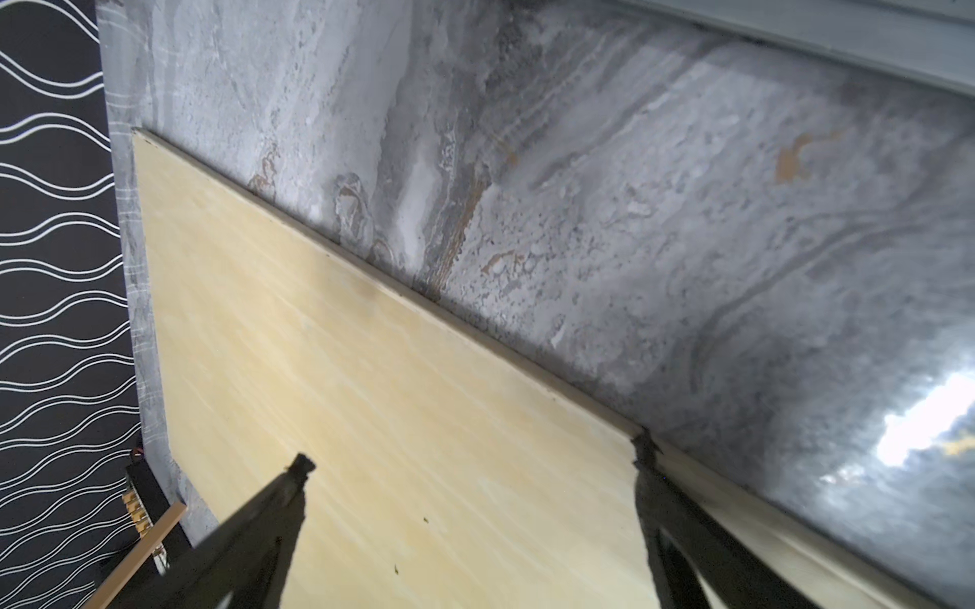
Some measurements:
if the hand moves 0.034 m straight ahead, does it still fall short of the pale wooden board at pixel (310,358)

yes

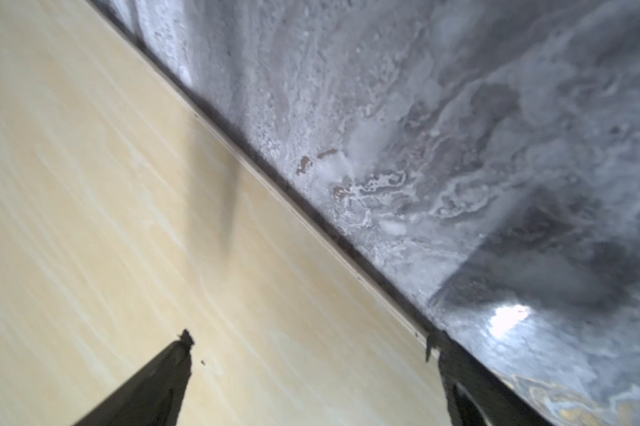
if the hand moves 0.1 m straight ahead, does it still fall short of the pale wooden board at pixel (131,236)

no

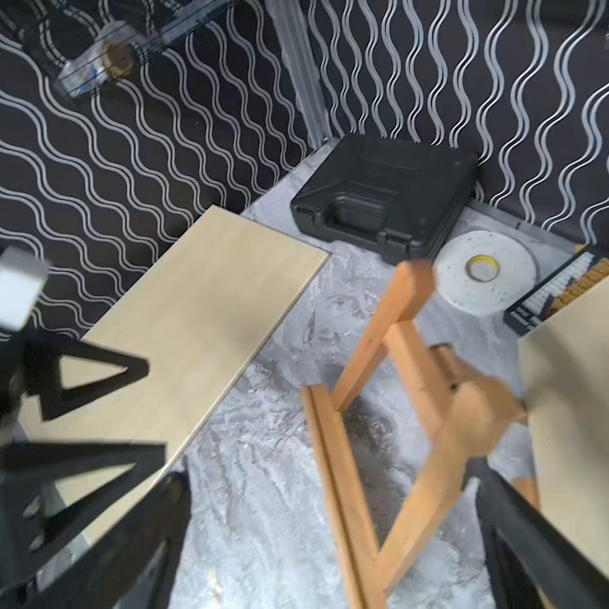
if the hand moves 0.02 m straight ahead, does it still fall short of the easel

yes

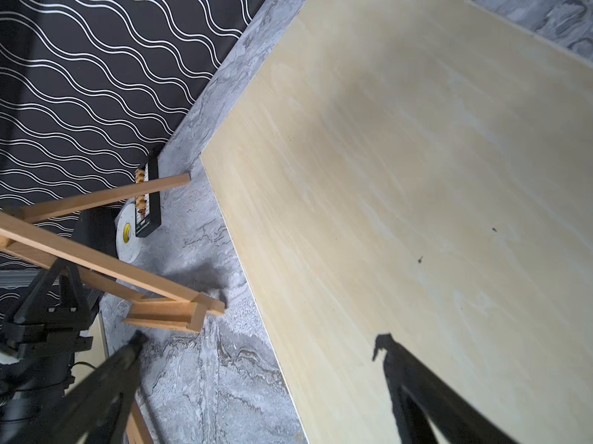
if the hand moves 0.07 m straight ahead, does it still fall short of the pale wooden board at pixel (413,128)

yes

